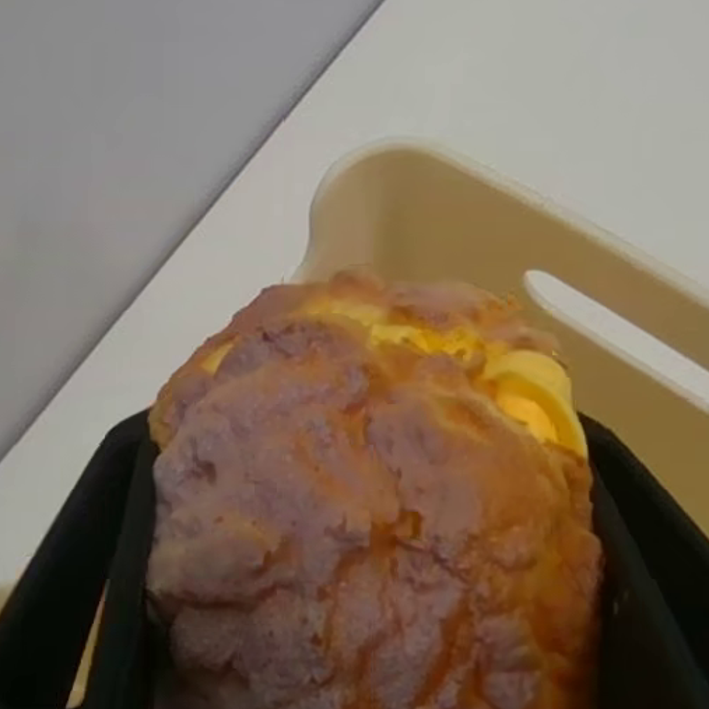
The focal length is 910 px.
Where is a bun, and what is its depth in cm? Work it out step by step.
Position in the image: (376, 562)
Edges: (149, 554), (601, 565)
Apparent size = √((601 - 149)² + (565 - 554)²) = 452 px
True size ≈ 5.3 cm
Depth = focal length × true size / apparent size = 910 × 5.3 / 452 = 10.7 cm
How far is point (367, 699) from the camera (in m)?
0.097
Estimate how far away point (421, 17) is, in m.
0.310
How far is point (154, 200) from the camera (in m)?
0.292
